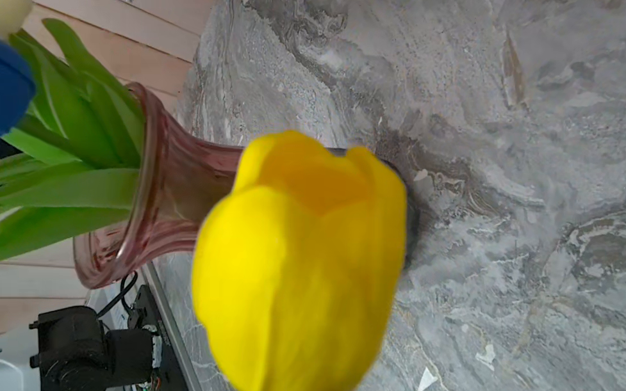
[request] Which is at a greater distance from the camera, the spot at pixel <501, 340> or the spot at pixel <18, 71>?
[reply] spot at pixel <501, 340>
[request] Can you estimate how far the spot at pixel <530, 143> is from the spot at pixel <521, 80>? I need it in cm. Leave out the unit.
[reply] 4.1
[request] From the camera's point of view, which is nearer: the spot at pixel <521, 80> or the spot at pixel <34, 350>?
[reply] spot at pixel <521, 80>
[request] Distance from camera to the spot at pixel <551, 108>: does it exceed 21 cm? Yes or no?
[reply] yes
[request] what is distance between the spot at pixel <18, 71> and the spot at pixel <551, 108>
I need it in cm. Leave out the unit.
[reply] 28.3
